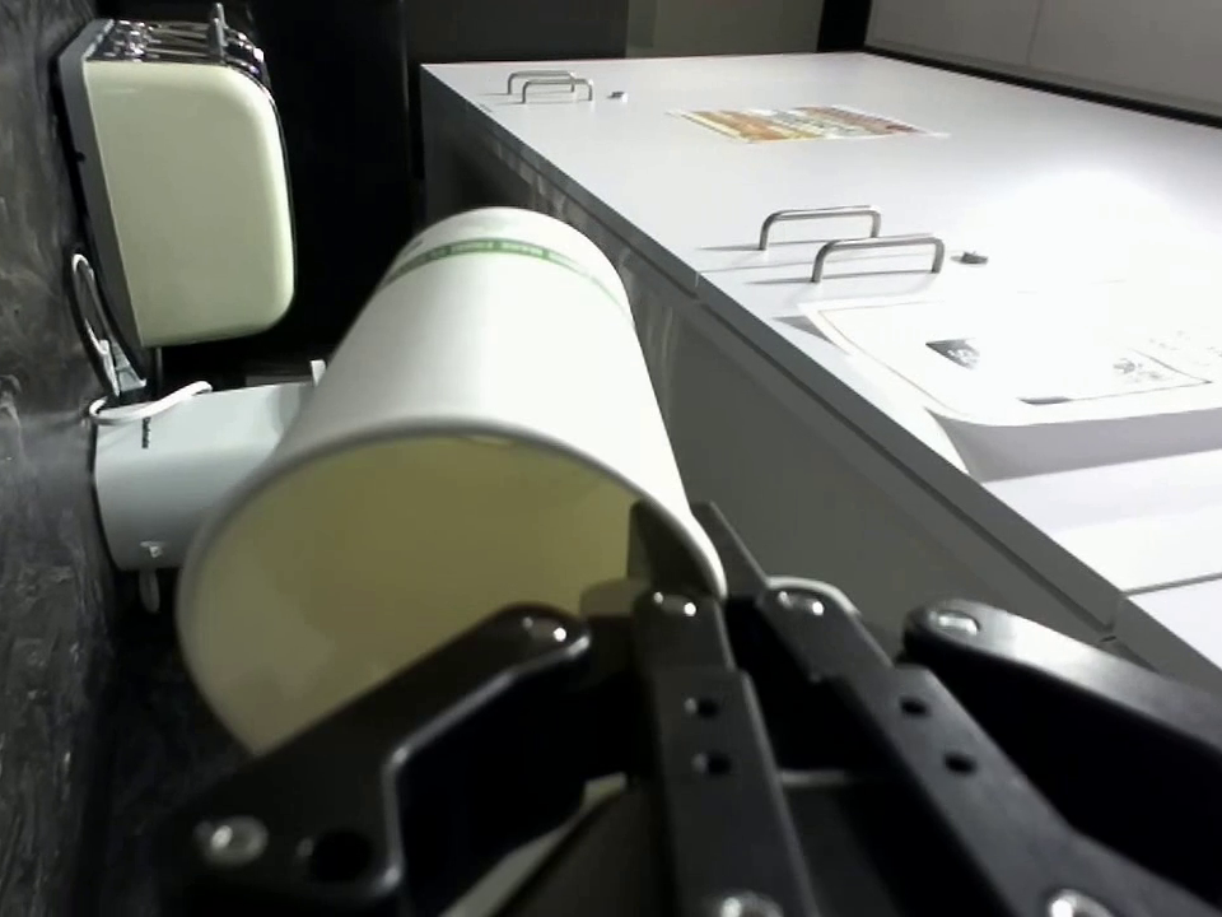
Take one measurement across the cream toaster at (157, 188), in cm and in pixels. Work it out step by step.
True size ≈ 17.7 cm
Edges: (83, 204), (286, 163)
Apparent size = √((286 − 83)² + (204 − 163)²) = 207 px
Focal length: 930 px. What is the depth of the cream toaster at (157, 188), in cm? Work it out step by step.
Distance from the camera = focal length × true size / apparent size = 930 × 17.7 / 207 = 79.5 cm
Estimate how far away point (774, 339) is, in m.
0.607
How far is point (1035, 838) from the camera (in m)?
0.075
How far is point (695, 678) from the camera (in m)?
0.103
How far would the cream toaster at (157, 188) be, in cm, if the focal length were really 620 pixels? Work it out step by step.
Distance from the camera = focal length × true size / apparent size = 620 × 17.7 / 207 = 53.0 cm
